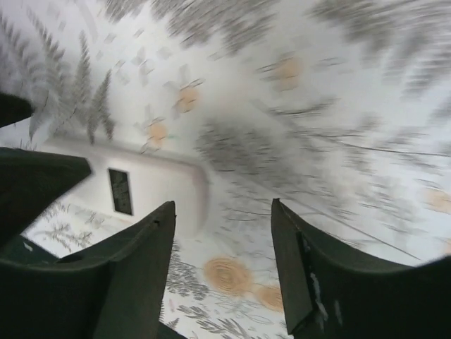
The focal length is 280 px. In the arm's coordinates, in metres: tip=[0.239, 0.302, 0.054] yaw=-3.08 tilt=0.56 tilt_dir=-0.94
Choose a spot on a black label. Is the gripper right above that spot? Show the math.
Black label: at (118, 176)
Going straight down, the gripper lands at: (243, 179)
Offset right in the picture ≈ -0.085 m
Offset up in the picture ≈ -0.003 m
Picture right, in the arm's axes = (cos(yaw), sin(yaw)) = (cos(-3.08), sin(-3.08)) = (-0.998, -0.062)
Picture up, in the arm's axes = (-sin(yaw), cos(yaw)) = (0.062, -0.998)
Move = offset right * picture right + offset up * picture up = -0.085 * (-0.998, -0.062) + (-0.003) * (0.062, -0.998) = (0.085, 0.008) m
Target = tip + move = (0.239, 0.302) + (0.085, 0.008) = (0.324, 0.310) m
Distance to move = sqrt(0.085^2 + 0.008^2) = 0.085 m
Lined up (within 0.02 m)? 0.085 >= 0.02, so no
